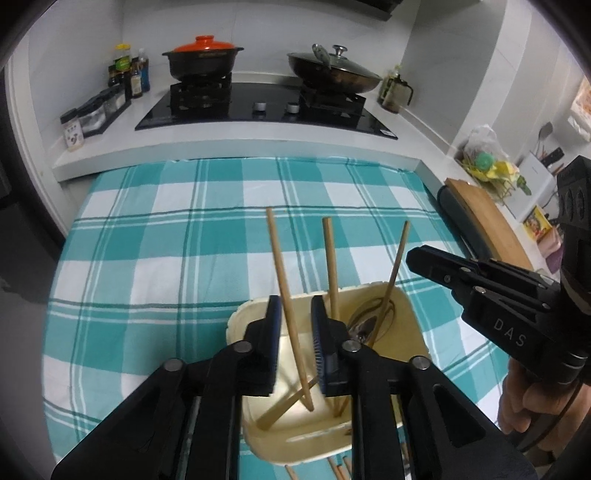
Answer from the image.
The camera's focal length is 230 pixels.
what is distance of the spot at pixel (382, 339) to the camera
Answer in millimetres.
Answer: Roughly 213 mm from the viewpoint.
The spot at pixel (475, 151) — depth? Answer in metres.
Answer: 0.557 m or so.
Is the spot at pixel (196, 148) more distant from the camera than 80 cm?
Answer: No
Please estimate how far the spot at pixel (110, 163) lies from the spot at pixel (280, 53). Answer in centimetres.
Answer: That's roughly 77.5 cm.
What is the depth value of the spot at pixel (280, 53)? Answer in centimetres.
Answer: 69.6 cm, roughly.
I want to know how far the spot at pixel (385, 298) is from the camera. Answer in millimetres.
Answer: The camera is 194 mm from the spot at pixel (385, 298).
